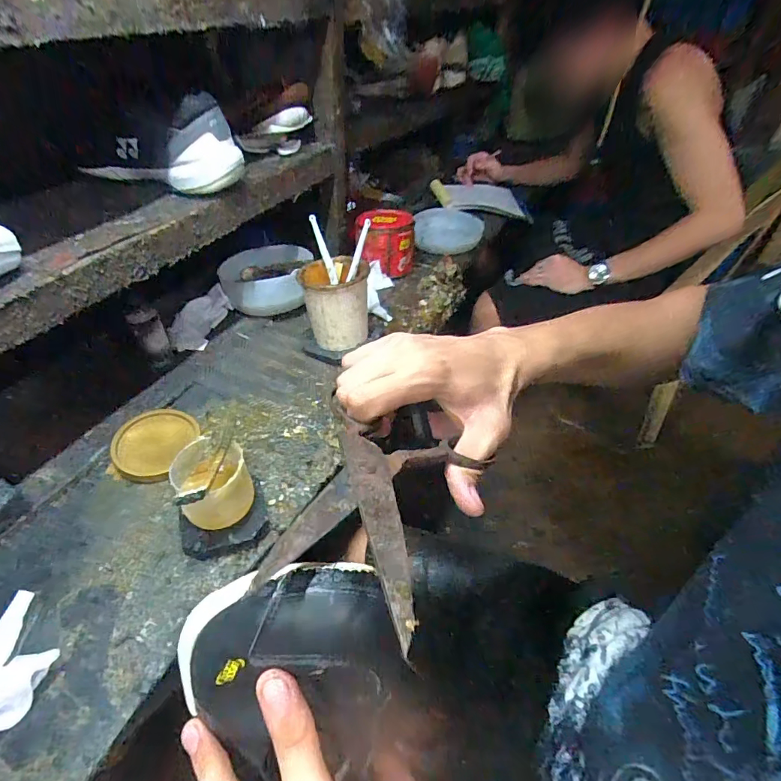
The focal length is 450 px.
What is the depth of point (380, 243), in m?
0.761
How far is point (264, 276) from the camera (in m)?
0.676
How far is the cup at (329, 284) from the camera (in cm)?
61.2
